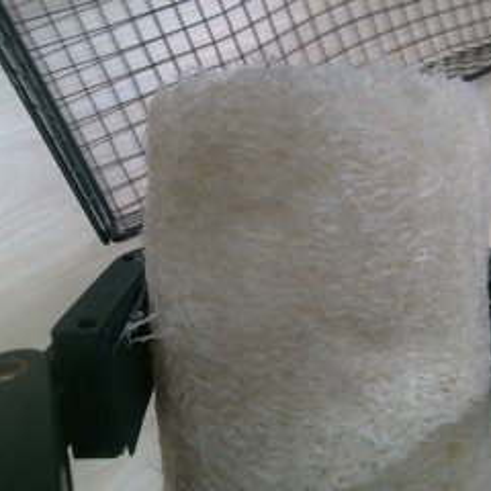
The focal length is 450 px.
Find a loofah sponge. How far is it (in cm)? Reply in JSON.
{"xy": [318, 211], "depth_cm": 6.2}
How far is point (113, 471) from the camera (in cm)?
27.6
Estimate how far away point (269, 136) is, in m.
0.061
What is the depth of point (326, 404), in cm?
6.5
